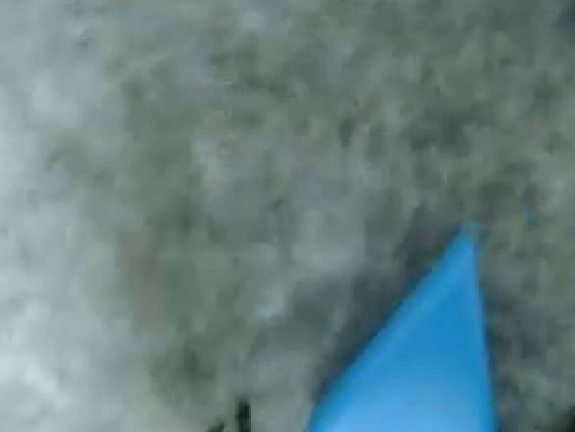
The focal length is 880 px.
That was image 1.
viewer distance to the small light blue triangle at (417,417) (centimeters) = 11
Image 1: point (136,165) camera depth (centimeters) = 12
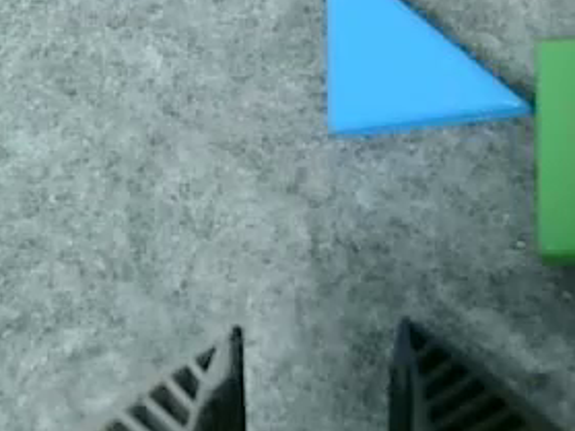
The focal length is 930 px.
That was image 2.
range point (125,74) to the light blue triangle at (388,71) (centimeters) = 5
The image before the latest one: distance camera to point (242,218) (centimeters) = 12
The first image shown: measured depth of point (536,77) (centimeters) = 11
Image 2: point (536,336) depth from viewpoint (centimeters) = 13
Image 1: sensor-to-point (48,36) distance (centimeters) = 12
